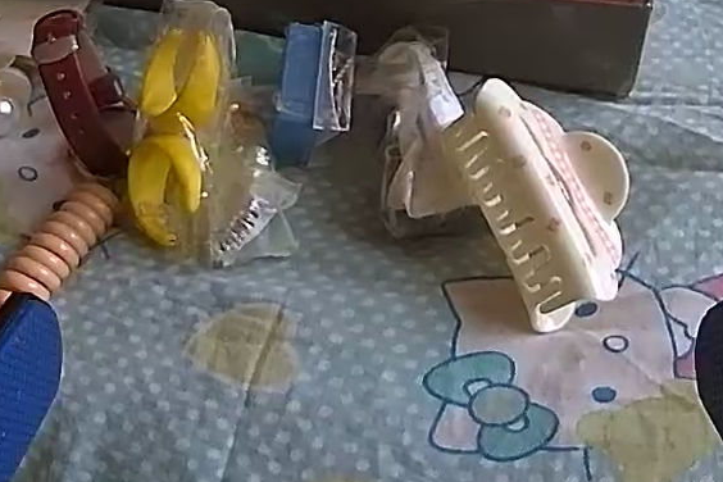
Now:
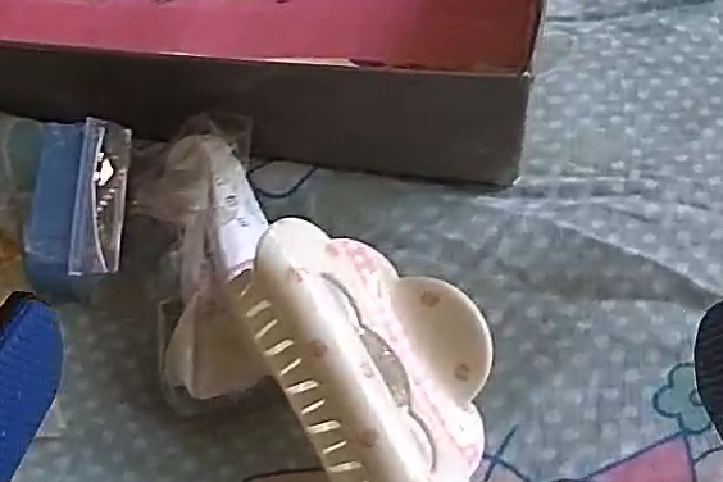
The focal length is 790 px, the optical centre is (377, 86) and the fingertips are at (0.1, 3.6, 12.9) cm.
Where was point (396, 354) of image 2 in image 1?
[565, 181]
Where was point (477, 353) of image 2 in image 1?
[618, 185]
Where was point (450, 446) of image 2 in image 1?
[601, 246]
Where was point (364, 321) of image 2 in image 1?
[545, 154]
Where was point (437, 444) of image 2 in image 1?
[593, 243]
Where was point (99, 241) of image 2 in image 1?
[335, 107]
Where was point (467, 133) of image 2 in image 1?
[599, 52]
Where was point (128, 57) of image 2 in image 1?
out of view
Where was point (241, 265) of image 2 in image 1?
[450, 121]
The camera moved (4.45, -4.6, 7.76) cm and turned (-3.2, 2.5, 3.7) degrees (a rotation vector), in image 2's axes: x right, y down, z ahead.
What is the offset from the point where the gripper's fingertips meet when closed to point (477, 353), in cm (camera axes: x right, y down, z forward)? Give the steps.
Same point in image 1: (618, 185)
Lens distortion: small
Without the rotation = (618, 185) rotated by (3.2, -2.5, -3.7) degrees = (584, 125)
Disparity in y = 125 - 353 = -228 px
Pixels from centre = 125 - 86 = 39 px
Depth = (focal length * move down - pixels from centre * move ahead) / disparity = (790 * (-4.6) - 39 * 7.76) / (-228) = (-3634 - 302.64) / (-228) = -3936.64 / (-228) = 17.3 cm
Right of the camera ≈ 2.3 cm
Down from the camera ≈ 6.1 cm
From the fingertips = (right, down, depth) - fingertips = (2.3, 6.1, 17.3) - (0.1, 3.6, 12.9) = (2.2, 2.5, 4.4) cm
Would closing now pinch that exact spot? no
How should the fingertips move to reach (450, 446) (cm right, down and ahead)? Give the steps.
Same point in image 1: (601, 246)
Lens distortion: too large to triangulate
Estimated depth ≈ 15.3 cm
Right of the camera ≈ 1.5 cm
Down from the camera ≈ 7.6 cm
From the fingertips = (right, down, depth) - fingertips = (1.5, 7.6, 15.3) - (0.1, 3.6, 12.9) = (1.4, 4.0, 2.4) cm
Would closing now pinch that exact spot? no
